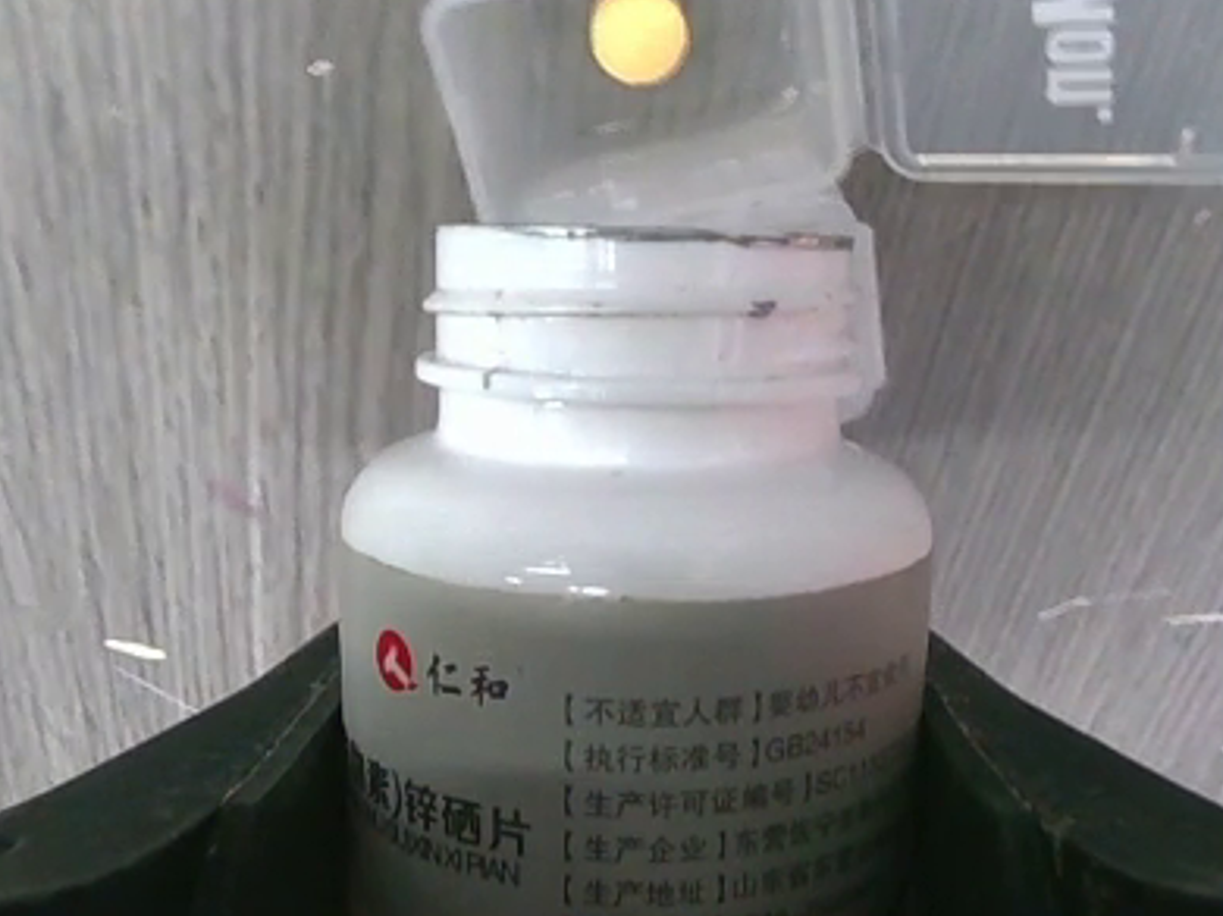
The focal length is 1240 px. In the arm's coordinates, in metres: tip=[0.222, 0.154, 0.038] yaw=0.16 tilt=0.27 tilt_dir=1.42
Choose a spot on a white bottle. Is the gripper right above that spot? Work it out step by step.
White bottle: at (638, 588)
Spot straight below the gripper: (633, 616)
Offset right in the picture ≈ -0.002 m
Offset up in the picture ≈ 0.042 m
Picture right, in the arm's axes = (cos(yaw), sin(yaw)) = (cos(0.16), sin(0.16)) = (0.987, 0.159)
Picture up, in the arm's axes = (-sin(yaw), cos(yaw)) = (-0.159, 0.987)
Move = offset right × picture right + offset up × picture up = -0.002 × (0.987, 0.159) + 0.042 × (-0.159, 0.987) = (-0.009, 0.041) m
New position = tip + move = (0.222, 0.154) + (-0.009, 0.041) = (0.213, 0.195) m
Length of the move = √((-0.009)² + 0.041²) = 0.042 m
Lined up (within 0.02 m)? 0.042 ≥ 0.02, so no
